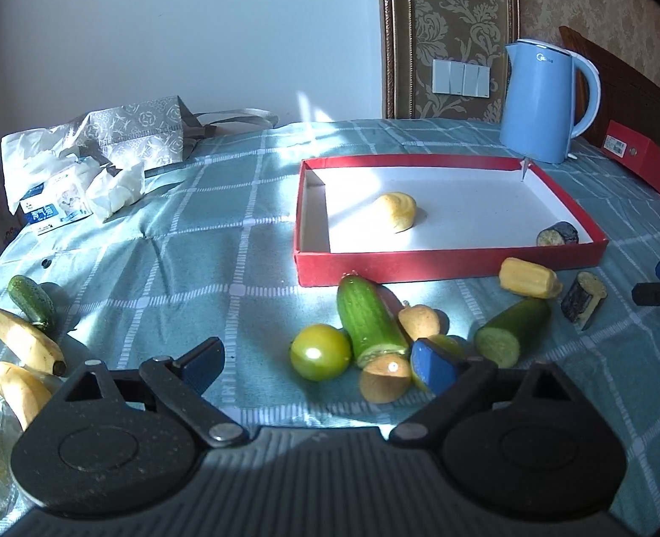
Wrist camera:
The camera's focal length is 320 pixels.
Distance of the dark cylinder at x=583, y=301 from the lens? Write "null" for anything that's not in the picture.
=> That's 18.7 cm.
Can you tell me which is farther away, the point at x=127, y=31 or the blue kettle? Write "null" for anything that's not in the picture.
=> The point at x=127, y=31 is deeper.
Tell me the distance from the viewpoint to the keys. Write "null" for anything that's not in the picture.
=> null
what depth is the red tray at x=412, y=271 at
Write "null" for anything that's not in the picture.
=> That's 23.6 cm.
